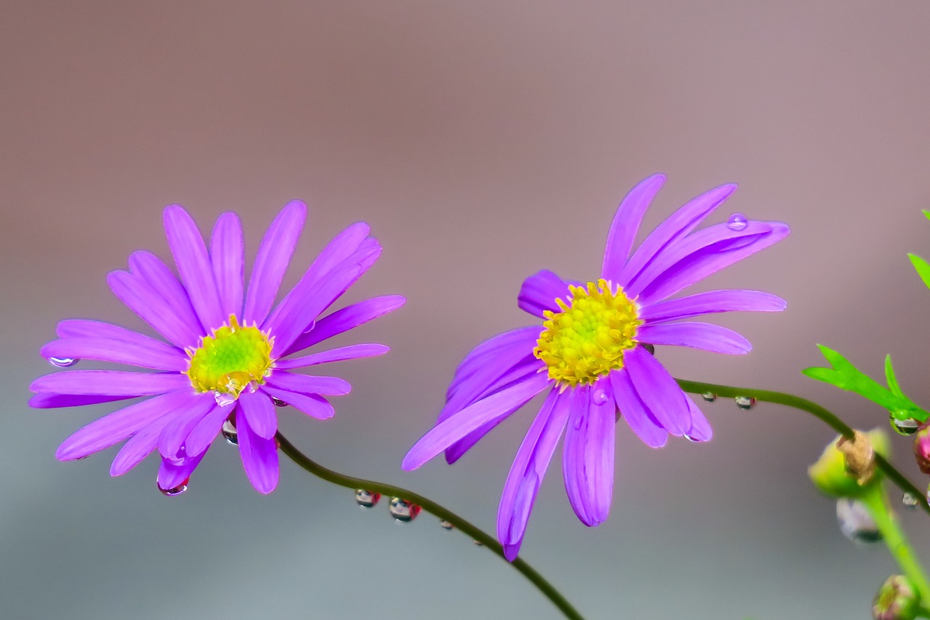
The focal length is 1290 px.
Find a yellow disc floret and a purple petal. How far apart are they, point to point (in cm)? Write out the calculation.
Yellow disc floret: at (588, 333), depth ≈ 9.4 cm
Purple petal: at (529, 473), depth ≈ 8.6 cm
Difference across the image ≈ 1.0 cm
Depth difference = 9.4 − 8.6 = 0.8 cm
Distance = √(difference across the image² + depth difference²) = √(1.0² + 0.8²) = 1.3 cm
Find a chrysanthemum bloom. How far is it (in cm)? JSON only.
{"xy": [601, 357], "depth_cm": 9.3}
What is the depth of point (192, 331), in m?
0.103
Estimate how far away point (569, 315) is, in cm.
9.7
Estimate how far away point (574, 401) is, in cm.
9.2
